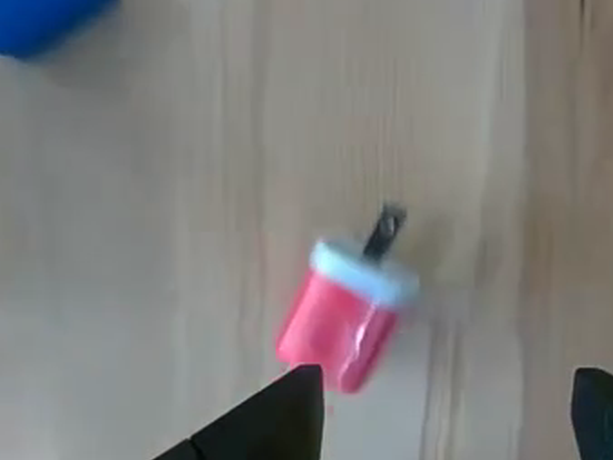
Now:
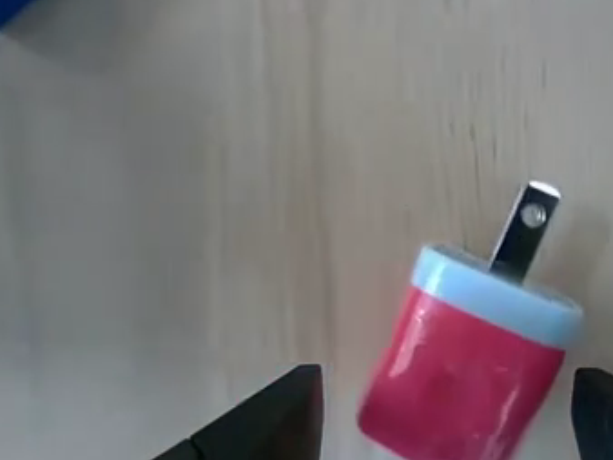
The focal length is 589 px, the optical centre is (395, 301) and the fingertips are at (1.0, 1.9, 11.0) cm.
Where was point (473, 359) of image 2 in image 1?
[346, 315]
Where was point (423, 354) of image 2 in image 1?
[314, 310]
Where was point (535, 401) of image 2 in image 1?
[383, 341]
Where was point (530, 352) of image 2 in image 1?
[380, 312]
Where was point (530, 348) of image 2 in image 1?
[380, 309]
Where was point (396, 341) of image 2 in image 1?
[296, 303]
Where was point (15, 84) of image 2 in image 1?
[40, 104]
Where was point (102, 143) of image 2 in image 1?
[103, 150]
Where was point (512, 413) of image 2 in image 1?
[368, 349]
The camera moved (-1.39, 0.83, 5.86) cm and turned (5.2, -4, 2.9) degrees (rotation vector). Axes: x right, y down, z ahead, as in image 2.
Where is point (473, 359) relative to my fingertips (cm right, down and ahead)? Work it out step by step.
Same point in image 1: (346, 315)
Lens distortion: small
With the camera's turn undone = (346, 315) rotated by (-5.2, 4, -2.9) degrees = (389, 370)
Parallax in x = 389 - 473 = -84 px
Pixels from centre = 389 - 395 = -6 px
Depth = (focal length × move right - pixels from centre × move ahead) / parallax = (589 × (-1.39) - (-6) × 5.86) / (-84) = (-818.71 - (-35.16)) / (-84) = -783.55 / (-84) = 9.3 cm
Right of the camera = (x - centre x) × depth / focal length = (473 - 395) × 9.3 / 589 = 1.2 cm
Down from the camera = (y - centre y) × depth / focal length = (359 - 301) × 9.3 / 589 = 0.9 cm
Offset = (right, down, depth) - fingertips = (1.2, 0.9, 9.3) - (1.0, 1.9, 11.0) = (0.2, -1.0, -1.7) cm
Would the fingertips close on that exact spot? maybe
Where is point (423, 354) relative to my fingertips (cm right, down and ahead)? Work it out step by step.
Same point in image 1: (314, 310)
Lens distortion: small
With the camera's turn undone = (314, 310) rotated by (-5.2, 4, -2.9) degrees = (357, 366)
Parallax in x = 357 - 423 = -66 px
Pixels from centre = 357 - 395 = -38 px
Depth = (focal length × move right - pixels from centre × move ahead) / parallax = (589 × (-1.39) - (-38) × 5.86) / (-66) = (-818.71 - (-222.68)) / (-66) = -596.03 / (-66) = 9.0 cm
Right of the camera = (x - centre x) × depth / focal length = (423 - 395) × 9.0 / 589 = 0.4 cm
Down from the camera = (y - centre y) × depth / focal length = (354 - 301) × 9.0 / 589 = 0.8 cm
Offset = (right, down, depth) - fingertips = (0.4, 0.8, 9.0) - (1.0, 1.9, 11.0) = (-0.6, -1.1, -2.0) cm
Would the fingertips close on that exact spot? maybe
